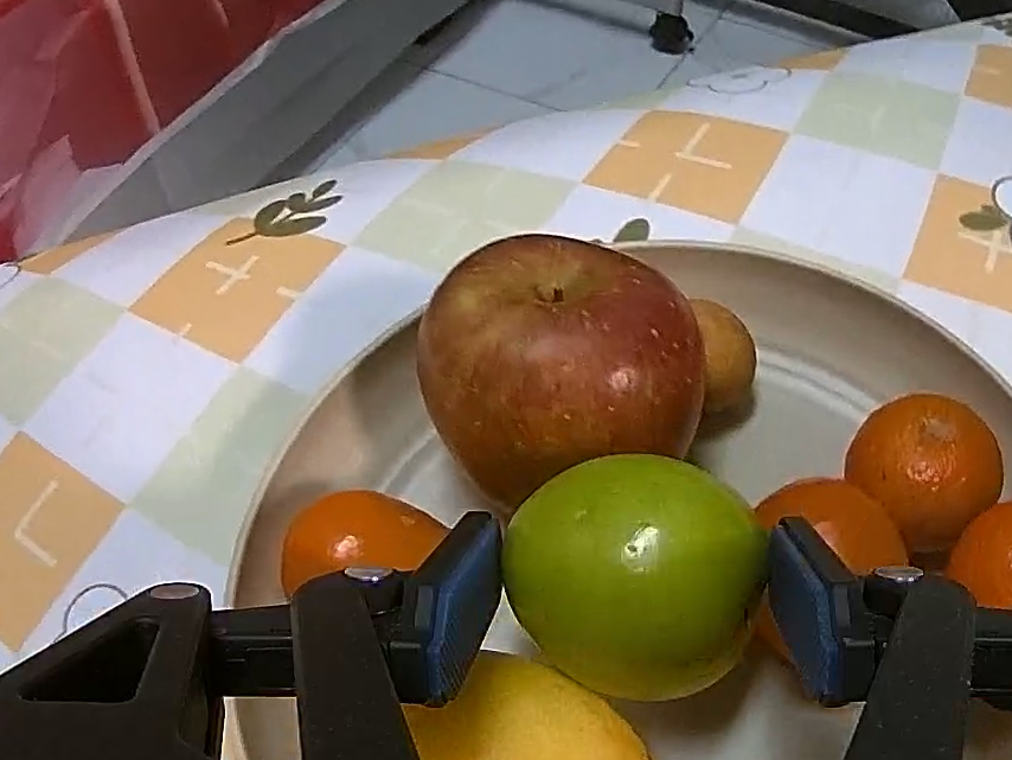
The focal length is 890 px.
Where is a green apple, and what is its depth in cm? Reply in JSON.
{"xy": [634, 576], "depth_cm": 13.8}
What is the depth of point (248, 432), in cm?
23.0
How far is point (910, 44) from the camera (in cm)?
36.7
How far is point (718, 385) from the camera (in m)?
0.22
